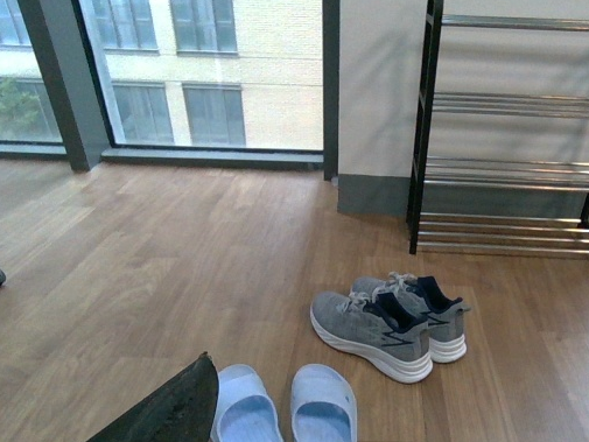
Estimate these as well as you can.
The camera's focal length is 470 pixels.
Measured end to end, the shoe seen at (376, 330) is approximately 24.2 cm.
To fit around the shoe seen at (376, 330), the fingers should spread 12.0 cm.
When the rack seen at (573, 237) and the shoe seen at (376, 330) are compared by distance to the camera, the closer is the shoe.
